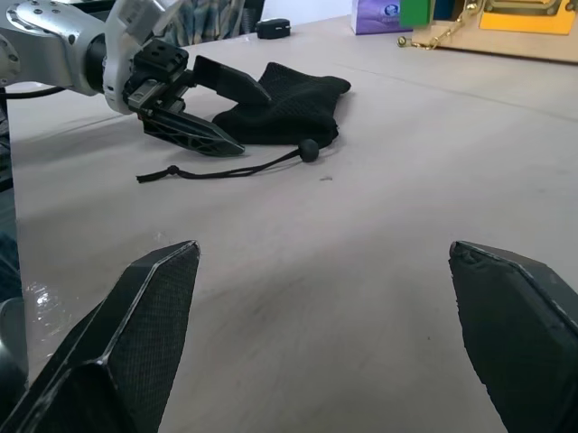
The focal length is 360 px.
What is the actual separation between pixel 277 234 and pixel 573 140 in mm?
218

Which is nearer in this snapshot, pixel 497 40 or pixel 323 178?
pixel 323 178

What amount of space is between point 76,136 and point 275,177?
233 mm

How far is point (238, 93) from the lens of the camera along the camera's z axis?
0.315 metres

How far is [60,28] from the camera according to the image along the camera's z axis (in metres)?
0.268

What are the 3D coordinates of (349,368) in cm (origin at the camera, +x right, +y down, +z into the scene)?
(2.3, 5.5, 12.6)

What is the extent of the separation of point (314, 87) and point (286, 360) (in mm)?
263

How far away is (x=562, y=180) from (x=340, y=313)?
161mm

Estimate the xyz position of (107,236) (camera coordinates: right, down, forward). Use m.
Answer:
(-0.107, 0.012, 0.211)

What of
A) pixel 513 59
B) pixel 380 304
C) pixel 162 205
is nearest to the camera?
pixel 380 304

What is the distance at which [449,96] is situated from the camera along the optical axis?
33.2 cm

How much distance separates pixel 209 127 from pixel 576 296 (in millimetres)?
248

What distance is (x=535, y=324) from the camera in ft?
0.211

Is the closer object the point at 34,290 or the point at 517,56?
the point at 34,290

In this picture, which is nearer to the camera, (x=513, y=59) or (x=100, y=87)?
(x=100, y=87)

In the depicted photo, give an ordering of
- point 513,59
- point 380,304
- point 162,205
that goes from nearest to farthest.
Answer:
point 380,304, point 162,205, point 513,59

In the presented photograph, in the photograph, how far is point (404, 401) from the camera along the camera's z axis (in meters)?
0.111

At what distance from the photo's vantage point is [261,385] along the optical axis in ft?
0.409

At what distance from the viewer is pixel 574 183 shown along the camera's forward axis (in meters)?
0.201

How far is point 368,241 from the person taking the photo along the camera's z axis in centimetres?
18.2

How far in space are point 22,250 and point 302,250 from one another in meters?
0.168

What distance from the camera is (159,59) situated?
0.276 m

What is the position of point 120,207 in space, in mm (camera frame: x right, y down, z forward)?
(-110, -5, 234)
